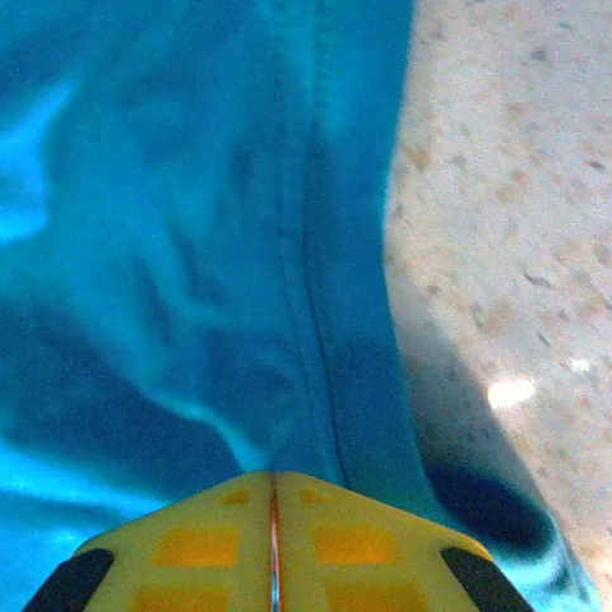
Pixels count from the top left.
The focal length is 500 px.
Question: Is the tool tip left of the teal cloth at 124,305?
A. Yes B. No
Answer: B

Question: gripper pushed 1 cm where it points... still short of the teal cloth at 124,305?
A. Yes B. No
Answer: A

